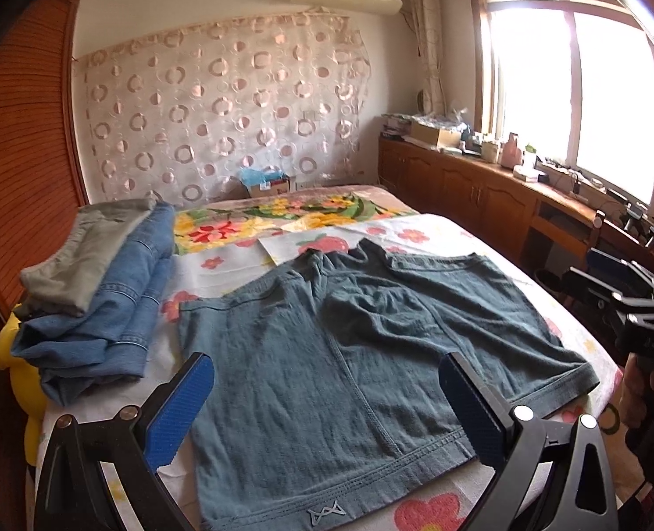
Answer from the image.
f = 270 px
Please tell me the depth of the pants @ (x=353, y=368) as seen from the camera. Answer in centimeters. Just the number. 21.6
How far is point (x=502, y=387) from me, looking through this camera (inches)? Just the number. 7.4
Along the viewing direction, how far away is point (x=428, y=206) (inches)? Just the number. 70.1
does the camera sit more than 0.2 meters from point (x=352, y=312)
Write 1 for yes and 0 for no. 1
